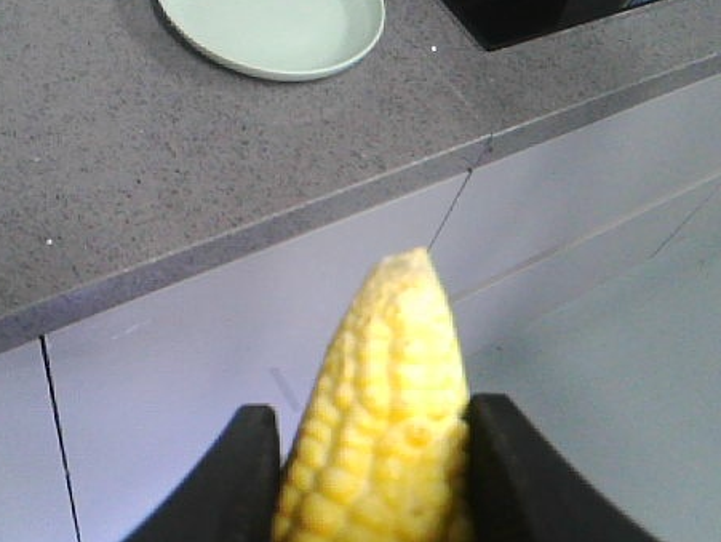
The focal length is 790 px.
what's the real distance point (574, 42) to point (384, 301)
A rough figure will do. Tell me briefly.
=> About 74 cm apart.
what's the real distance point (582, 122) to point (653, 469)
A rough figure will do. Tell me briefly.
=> About 100 cm apart.
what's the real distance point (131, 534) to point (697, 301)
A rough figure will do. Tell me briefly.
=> About 192 cm apart.
